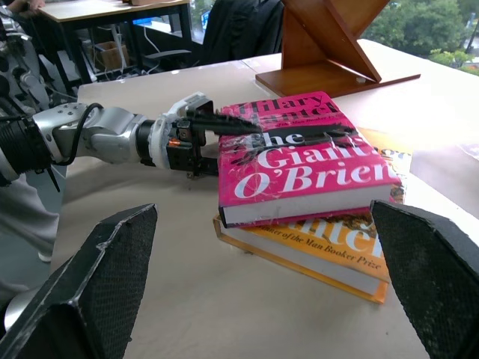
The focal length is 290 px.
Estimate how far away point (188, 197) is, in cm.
33.1
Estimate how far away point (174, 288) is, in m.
0.242
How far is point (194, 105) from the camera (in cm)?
36.4
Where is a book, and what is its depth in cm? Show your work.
Location: (310, 166)
Edges: (218, 166), (373, 148)
Apparent size = √((373 − 218)² + (166 − 148)²) = 156 px
Physical size ≈ 14.7 cm
Depth = focal length × physical size / apparent size = 290 × 14.7 / 156 = 27.3 cm
